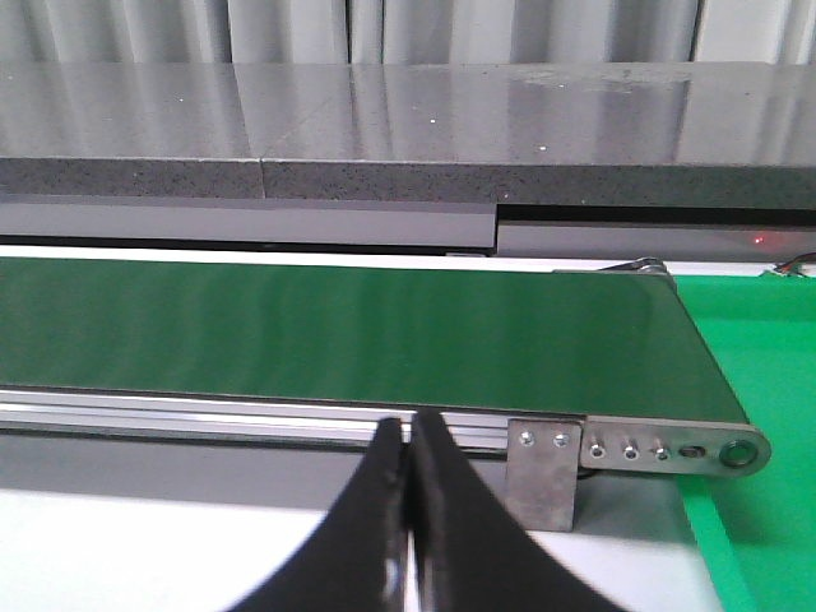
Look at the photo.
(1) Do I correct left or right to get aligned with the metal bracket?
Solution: Right, that's it.
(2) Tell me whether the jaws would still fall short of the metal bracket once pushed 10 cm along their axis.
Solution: yes
